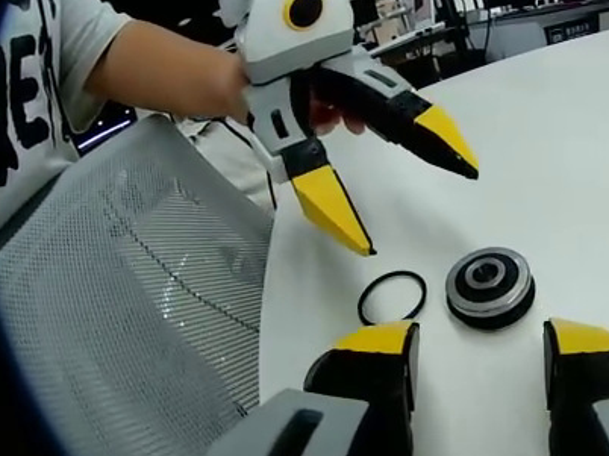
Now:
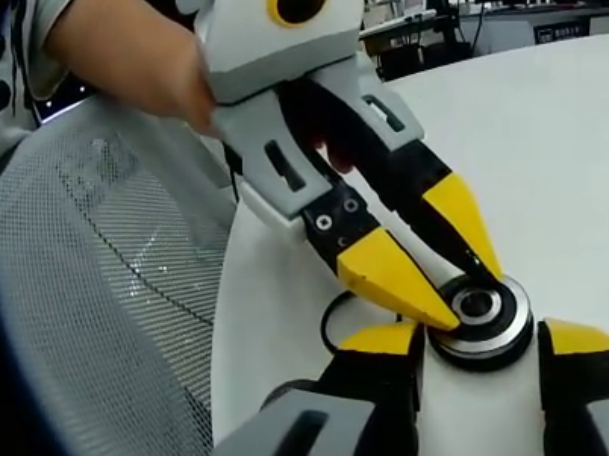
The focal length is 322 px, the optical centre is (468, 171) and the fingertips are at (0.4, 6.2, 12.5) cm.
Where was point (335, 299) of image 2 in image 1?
[368, 286]
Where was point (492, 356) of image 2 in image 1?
[498, 314]
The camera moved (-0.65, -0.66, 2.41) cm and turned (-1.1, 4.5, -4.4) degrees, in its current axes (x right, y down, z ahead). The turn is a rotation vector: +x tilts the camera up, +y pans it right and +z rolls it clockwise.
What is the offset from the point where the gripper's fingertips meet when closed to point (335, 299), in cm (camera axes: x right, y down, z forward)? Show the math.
In image 1: (368, 286)
Lens distortion: too large to triangulate
Depth by eye ≈ 15.2 cm
Right of the camera ≈ -7.1 cm
Down from the camera ≈ 6.8 cm
From the fingertips = (right, down, depth) - fingertips = (-7.1, 6.8, 15.2) - (0.4, 6.2, 12.5) = (-7.5, 0.6, 2.7) cm
Between the fingers? no
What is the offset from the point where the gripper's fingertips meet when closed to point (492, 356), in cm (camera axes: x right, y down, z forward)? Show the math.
In image 1: (498, 314)
Lens distortion: too large to triangulate
Depth by eye ≈ 10.6 cm
Right of the camera ≈ 0.9 cm
Down from the camera ≈ 6.9 cm
From the fingertips = (right, down, depth) - fingertips = (0.9, 6.9, 10.6) - (0.4, 6.2, 12.5) = (0.5, 0.7, -1.9) cm
Between the fingers? yes
